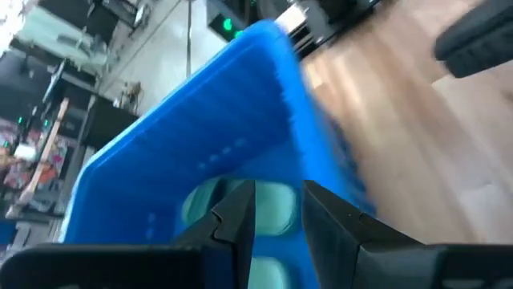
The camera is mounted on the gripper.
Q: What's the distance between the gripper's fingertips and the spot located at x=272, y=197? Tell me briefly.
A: About 29.9 cm from the spot located at x=272, y=197.
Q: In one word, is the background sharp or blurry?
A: Blurry
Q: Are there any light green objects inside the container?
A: Yes, there are.
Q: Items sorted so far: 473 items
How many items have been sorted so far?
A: So far, 473 items have been sorted.
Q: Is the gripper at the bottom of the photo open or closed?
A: The gripper is slightly open, with a narrow gap between its fingers.
